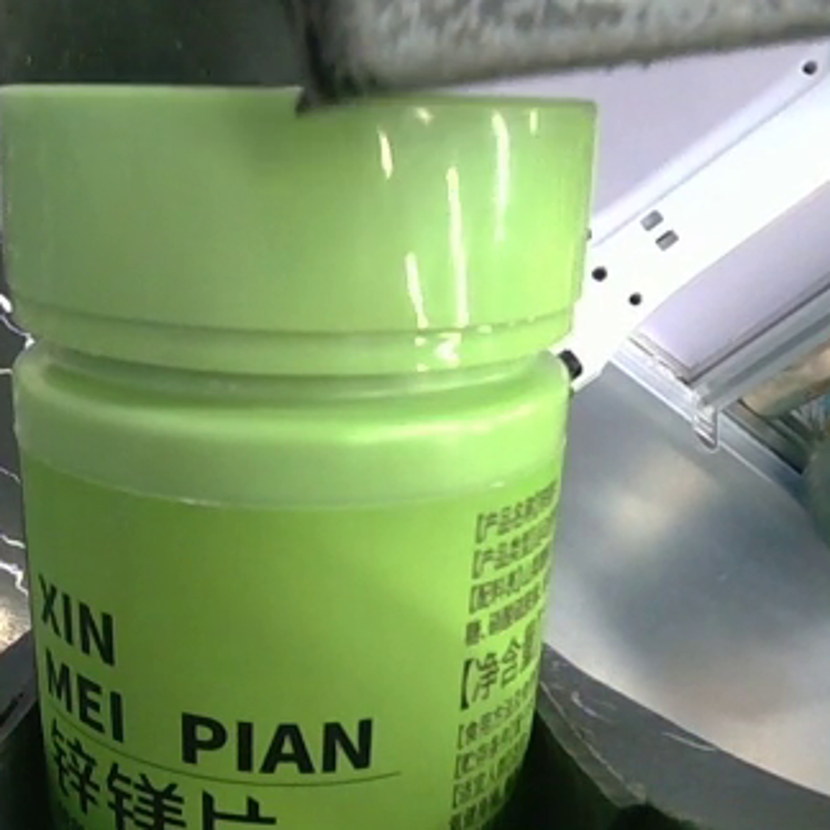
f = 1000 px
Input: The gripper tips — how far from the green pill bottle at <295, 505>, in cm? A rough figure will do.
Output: approx. 8 centimetres
